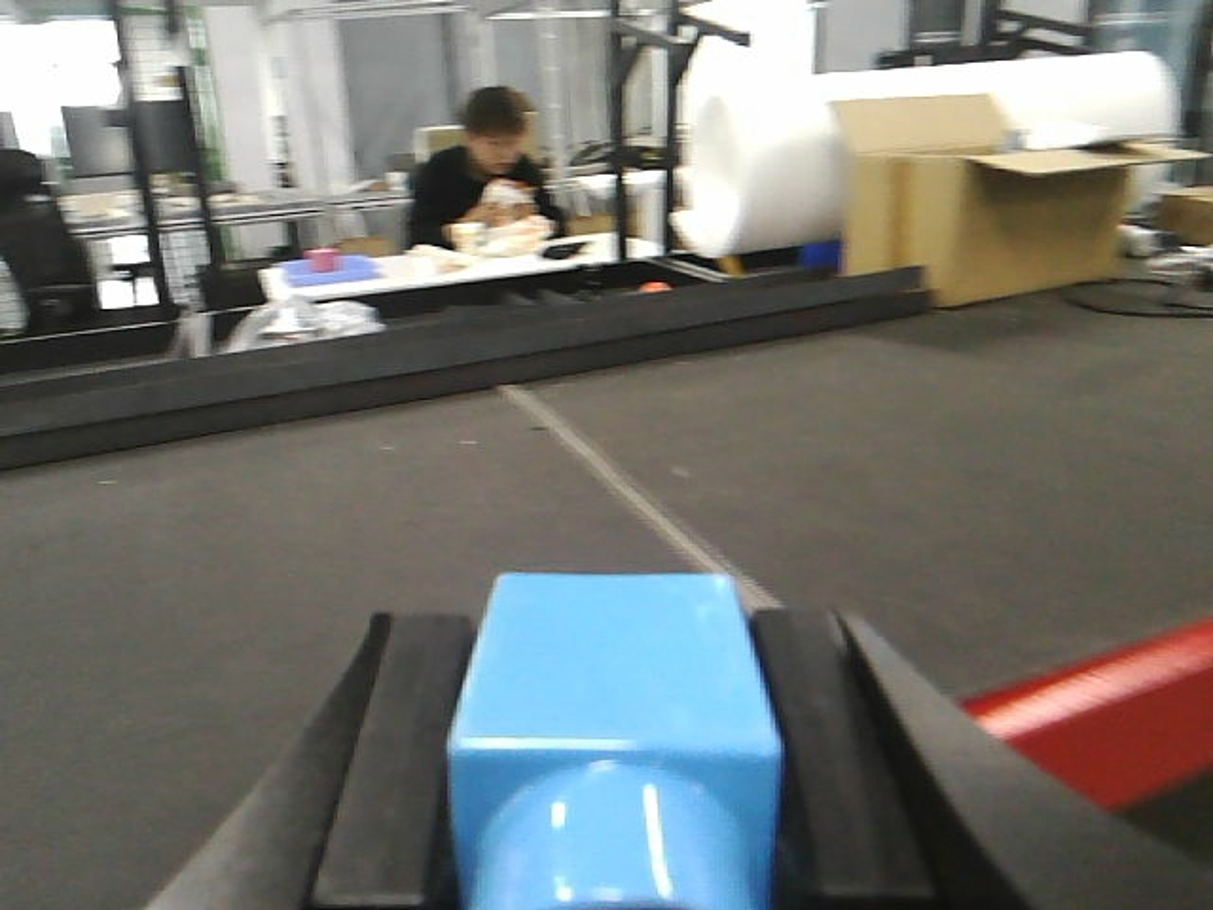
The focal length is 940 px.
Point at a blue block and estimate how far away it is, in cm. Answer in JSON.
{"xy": [616, 753], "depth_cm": 8.2}
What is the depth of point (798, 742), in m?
0.089
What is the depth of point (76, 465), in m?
1.139
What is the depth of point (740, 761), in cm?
8.2
